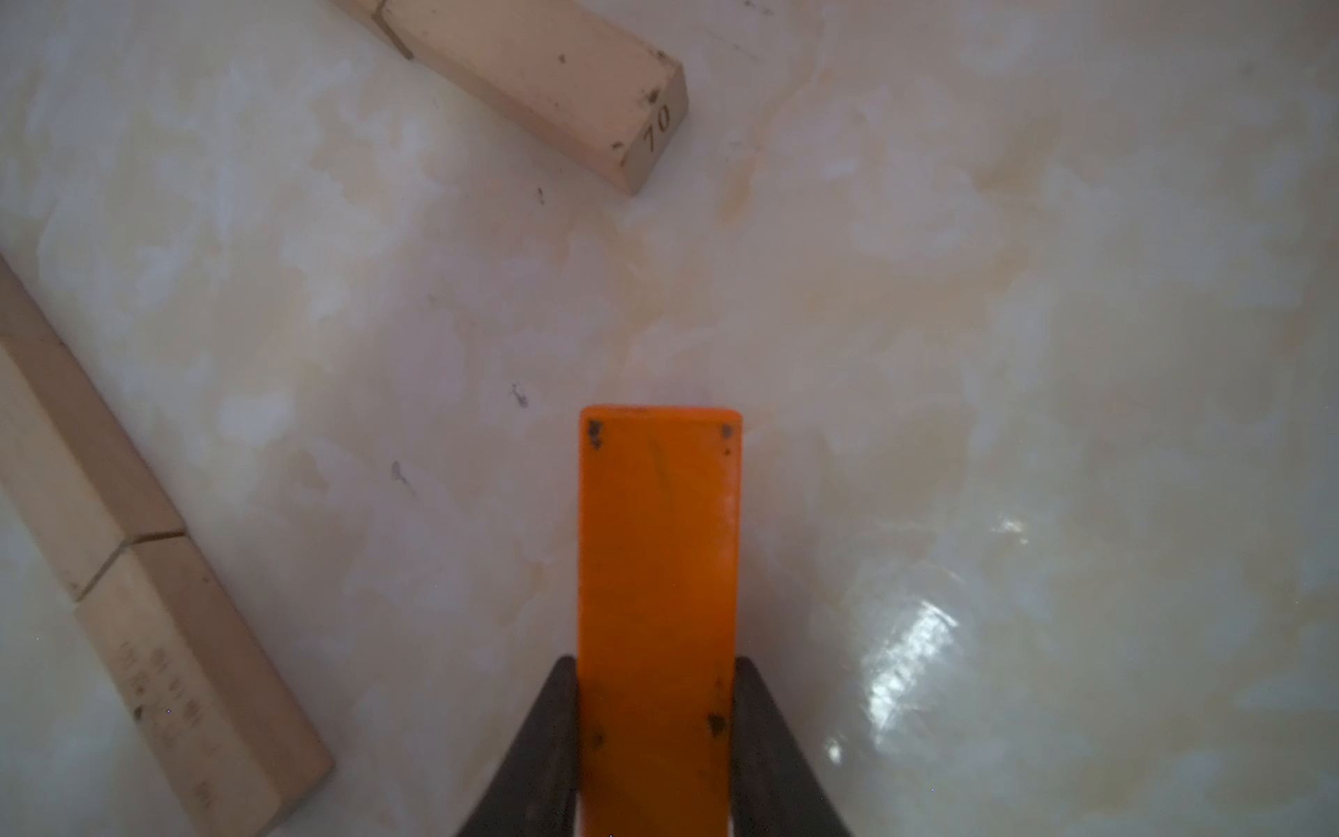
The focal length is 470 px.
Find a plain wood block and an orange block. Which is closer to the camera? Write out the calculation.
Plain wood block: at (244, 757), depth ≈ 11.1 cm
Orange block: at (657, 455), depth ≈ 8.1 cm
Depths: 8.1 < 11.1
Answer: orange block
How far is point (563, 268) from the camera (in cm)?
11.9
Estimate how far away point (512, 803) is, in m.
0.061
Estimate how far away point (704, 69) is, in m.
0.115
